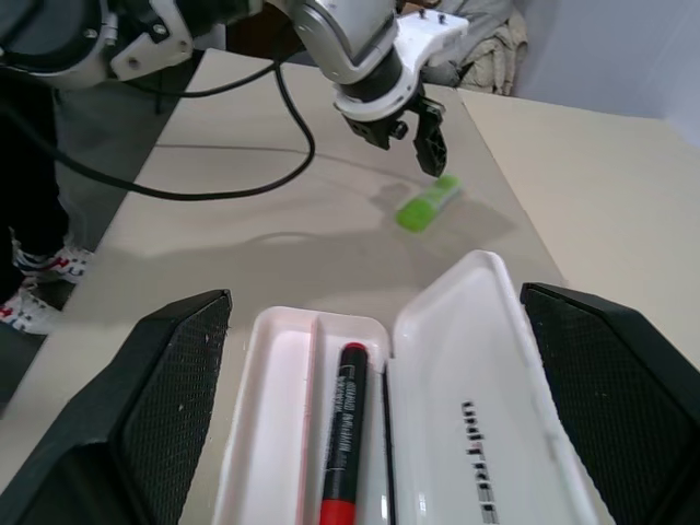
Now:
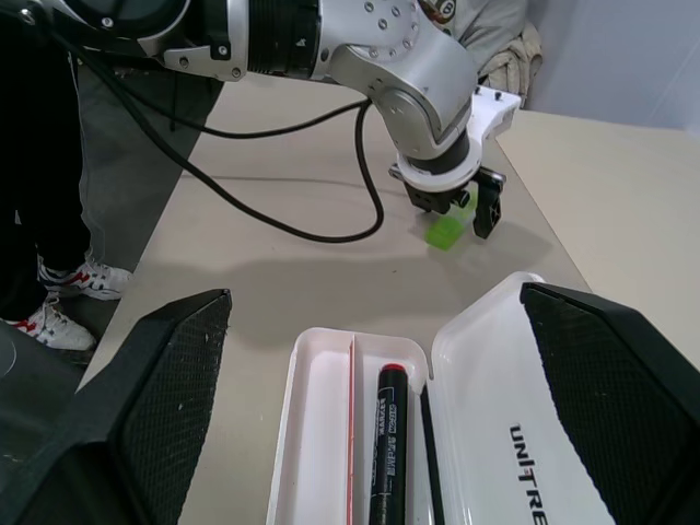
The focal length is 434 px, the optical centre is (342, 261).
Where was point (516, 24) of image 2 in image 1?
[502, 11]
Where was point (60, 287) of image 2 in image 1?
[38, 272]
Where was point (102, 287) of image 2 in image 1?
[82, 272]
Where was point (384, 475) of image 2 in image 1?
[338, 450]
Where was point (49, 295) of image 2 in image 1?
[26, 281]
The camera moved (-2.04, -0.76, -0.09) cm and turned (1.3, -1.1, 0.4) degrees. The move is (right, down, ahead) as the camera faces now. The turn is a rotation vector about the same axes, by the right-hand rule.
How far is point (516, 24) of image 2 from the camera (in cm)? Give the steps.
Match in image 1: (502, 11)
Lens distortion: small
Corrected for the turn = (502, 11) rotated by (-1.3, 1.1, -0.4) degrees = (508, 21)
Parallax in x = 508 - 516 = -8 px, too small to triangulate
Depth by eye ≈ 104.2 cm
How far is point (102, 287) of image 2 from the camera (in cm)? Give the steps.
Match in image 1: (82, 272)
Lens distortion: small
Corrected for the turn = (82, 272) rotated by (-1.3, 1.1, -0.4) degrees = (93, 283)
Parallax in x = 93 - 102 = -9 px, too small to triangulate
Depth by eye ≈ 98.4 cm
